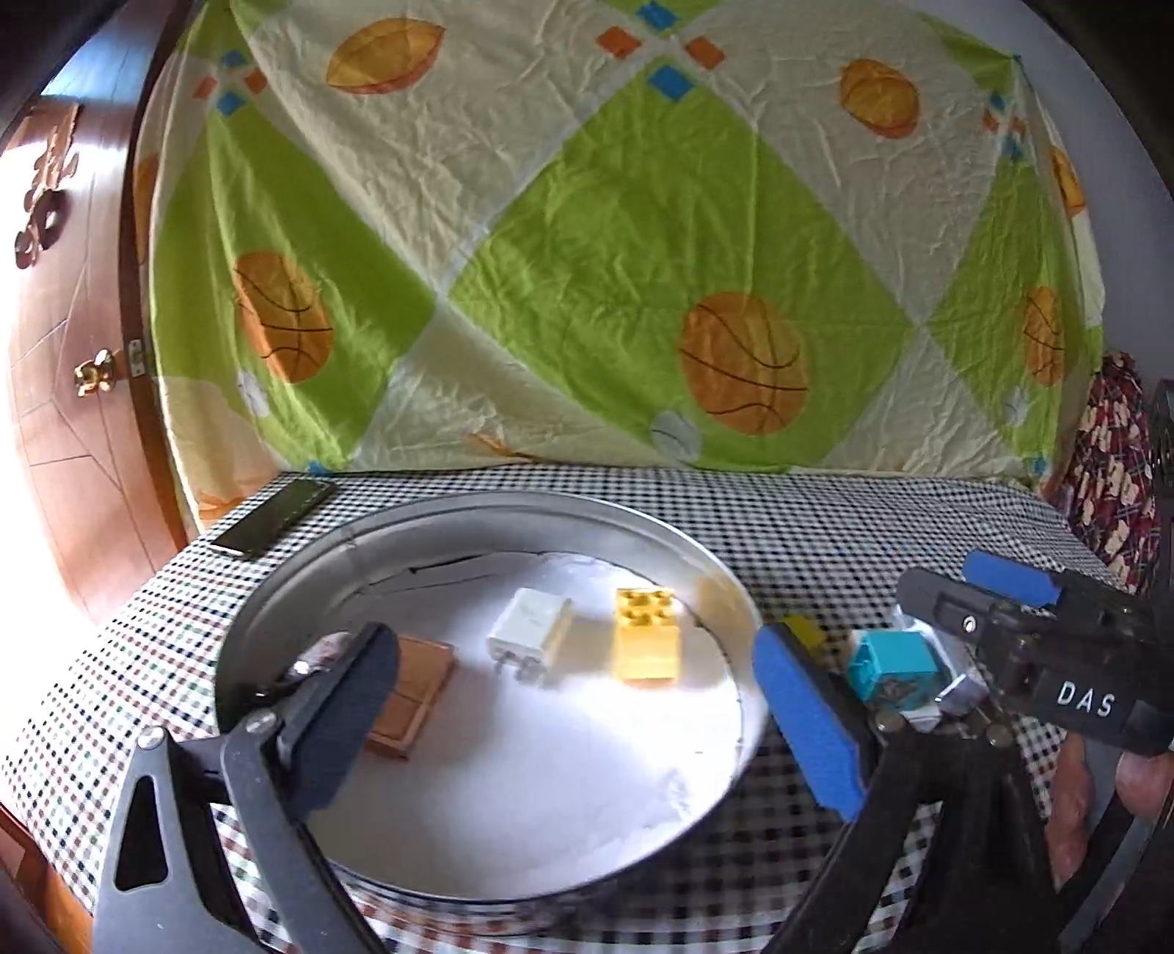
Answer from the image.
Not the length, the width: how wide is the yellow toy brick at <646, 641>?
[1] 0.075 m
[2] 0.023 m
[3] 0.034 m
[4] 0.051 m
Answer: 3
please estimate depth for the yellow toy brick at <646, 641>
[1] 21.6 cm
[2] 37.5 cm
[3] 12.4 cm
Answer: 1
